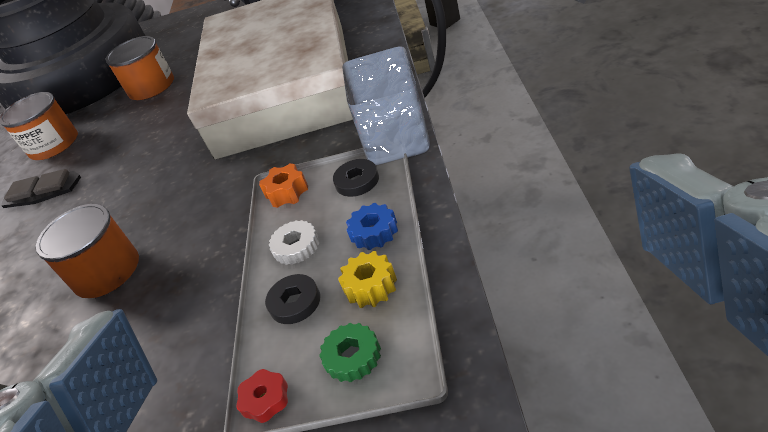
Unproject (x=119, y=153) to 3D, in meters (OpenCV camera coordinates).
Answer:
(-0.426, -0.101, 1.014)

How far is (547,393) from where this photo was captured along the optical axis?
1531mm

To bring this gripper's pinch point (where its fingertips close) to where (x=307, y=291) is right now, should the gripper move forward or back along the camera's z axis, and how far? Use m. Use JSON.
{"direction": "forward", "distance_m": 0.501}

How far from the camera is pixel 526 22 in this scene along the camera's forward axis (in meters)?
2.813

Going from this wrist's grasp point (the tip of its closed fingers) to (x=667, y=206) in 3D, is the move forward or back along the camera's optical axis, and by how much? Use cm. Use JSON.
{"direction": "back", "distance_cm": 2.8}

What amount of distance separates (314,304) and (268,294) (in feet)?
0.182

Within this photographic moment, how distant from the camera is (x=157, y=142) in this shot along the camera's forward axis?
100.9 cm

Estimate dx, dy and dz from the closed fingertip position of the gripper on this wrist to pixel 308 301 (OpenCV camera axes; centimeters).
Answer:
(-7.8, 7.3, 49.1)

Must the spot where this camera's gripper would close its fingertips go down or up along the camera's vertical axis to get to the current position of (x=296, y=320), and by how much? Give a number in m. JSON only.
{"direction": "down", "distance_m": 0.093}

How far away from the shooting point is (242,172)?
35.07 inches

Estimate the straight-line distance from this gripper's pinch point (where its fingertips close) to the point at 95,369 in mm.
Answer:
74

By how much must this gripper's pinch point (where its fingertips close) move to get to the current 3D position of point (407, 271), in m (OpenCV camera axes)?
(0.026, 0.043, 0.506)

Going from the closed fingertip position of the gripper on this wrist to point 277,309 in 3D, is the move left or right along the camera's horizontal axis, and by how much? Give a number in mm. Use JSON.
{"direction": "left", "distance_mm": 111}

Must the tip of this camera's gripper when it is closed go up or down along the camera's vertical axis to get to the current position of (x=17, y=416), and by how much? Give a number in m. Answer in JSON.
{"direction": "down", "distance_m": 0.025}

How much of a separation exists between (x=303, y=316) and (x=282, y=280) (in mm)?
55

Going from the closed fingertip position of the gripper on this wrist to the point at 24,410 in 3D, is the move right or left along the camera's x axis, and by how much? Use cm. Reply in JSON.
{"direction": "left", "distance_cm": 7.5}

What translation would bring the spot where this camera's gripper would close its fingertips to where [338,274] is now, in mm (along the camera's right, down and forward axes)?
(-49, 48, 528)

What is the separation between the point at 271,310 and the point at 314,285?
0.052m

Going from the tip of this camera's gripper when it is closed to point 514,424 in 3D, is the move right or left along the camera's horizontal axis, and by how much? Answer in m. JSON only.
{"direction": "right", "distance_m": 0.111}

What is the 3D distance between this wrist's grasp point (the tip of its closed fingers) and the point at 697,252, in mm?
77
